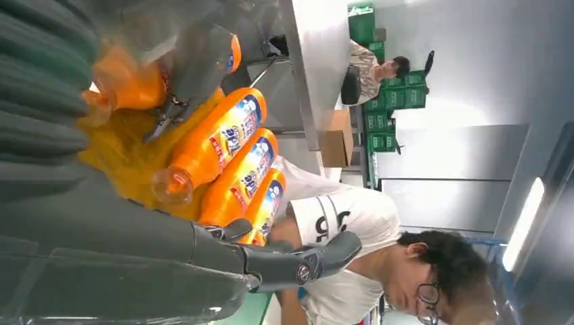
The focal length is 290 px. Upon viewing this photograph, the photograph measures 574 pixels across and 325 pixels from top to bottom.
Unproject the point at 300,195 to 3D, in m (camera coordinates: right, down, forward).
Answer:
(0.038, 0.089, 0.848)

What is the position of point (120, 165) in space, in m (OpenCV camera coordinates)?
(-0.210, 0.001, 0.366)

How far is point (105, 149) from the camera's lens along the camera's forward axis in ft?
1.140

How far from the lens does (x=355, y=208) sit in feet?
2.561

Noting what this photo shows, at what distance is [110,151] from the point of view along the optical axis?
354 mm

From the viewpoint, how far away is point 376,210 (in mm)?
787

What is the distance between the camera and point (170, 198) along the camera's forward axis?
40.1 cm

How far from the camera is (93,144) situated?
334mm

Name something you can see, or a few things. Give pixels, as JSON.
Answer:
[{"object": "bottles", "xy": [231, 145]}]

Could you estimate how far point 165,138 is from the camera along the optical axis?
435 millimetres

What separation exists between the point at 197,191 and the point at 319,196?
1.281 feet

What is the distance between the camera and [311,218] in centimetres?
75.7
